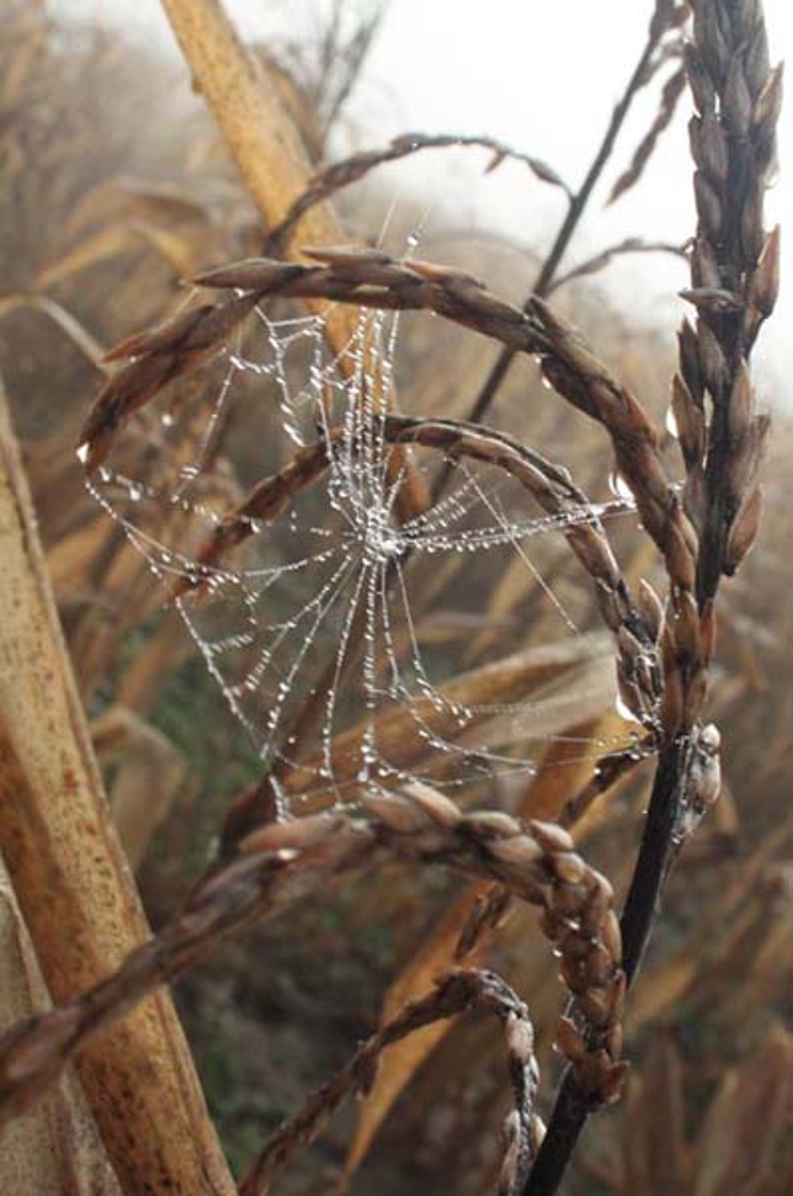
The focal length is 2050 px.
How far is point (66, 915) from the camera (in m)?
0.276
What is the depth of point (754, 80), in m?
0.231
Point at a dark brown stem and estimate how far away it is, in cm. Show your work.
Position in the image: (572, 222)
Edge pixels: (477, 421), (660, 30)
Size in the image = sqrt((660 - 477)**2 + (421 - 30)**2) = 432 px
Real size ~ 9.0 cm
Depth = focal length * real size / size in the image = 2050 * 9.0 / 432 = 42.7 cm
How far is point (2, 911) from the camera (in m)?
0.285
